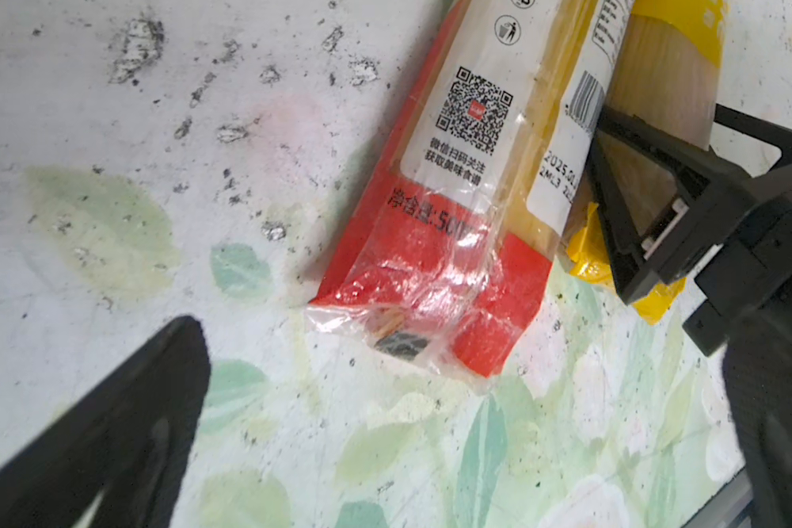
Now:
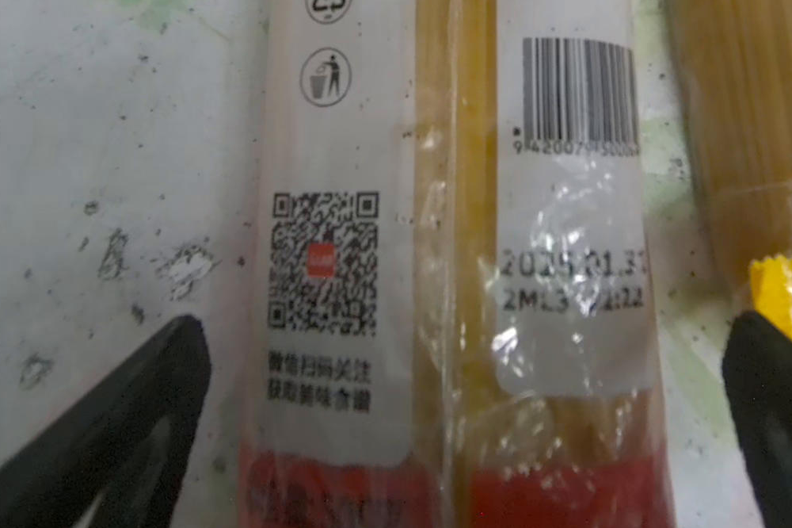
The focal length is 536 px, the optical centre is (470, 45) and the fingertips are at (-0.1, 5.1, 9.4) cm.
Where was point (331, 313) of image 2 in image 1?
[473, 135]
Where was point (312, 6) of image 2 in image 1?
out of view
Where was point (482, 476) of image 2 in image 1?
[508, 235]
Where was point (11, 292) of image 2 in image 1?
[275, 22]
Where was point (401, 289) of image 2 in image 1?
[508, 142]
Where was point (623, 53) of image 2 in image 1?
[603, 95]
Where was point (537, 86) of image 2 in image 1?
[581, 92]
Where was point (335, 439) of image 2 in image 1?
[457, 190]
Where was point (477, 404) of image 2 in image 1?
[515, 206]
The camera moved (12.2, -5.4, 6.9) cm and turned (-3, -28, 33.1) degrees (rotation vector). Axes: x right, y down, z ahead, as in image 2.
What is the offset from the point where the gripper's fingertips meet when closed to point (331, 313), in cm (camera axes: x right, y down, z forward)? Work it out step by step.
Same point in image 1: (473, 135)
Lens distortion: small
Without the rotation = (473, 135) rotated by (3, 28, -33.1) degrees = (793, 18)
Disparity in x = 793 - 331 = 462 px
Pixels from centre = 793 - 470 = 323 px
Depth = (focal length * move right - pixels from centre * move ahead) / disparity = (536 * 12.2 - 323 * 6.9) / 462 = (6539.2 - 2228.7) / 462 = 4310.5 / 462 = 9.3 cm
Right of the camera ~ -2.4 cm
Down from the camera ~ 4.4 cm
From the fingertips = (right, down, depth) - fingertips = (-2.4, 4.4, 9.3) - (-0.1, 5.1, 9.4) = (-2.3, -0.7, -0.1) cm
Would the fingertips close on that exact spot? maybe
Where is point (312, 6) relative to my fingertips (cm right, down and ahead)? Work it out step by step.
Same point in image 1: out of view, so can't triangulate
Estimated depth ~ 10.8 cm
Right of the camera = (x - centre x) * depth / focal length = (312 - 470) * 10.8 / 536 = -3.2 cm
Down from the camera = (y - centre y) * depth / focal length = (6 - 45) * 10.8 / 536 = -0.8 cm
From the fingertips = (right, down, depth) - fingertips = (-3.2, -0.8, 10.8) - (-0.1, 5.1, 9.4) = (-3.1, -5.9, 1.4) cm
Would the fingertips close on that exact spot? no
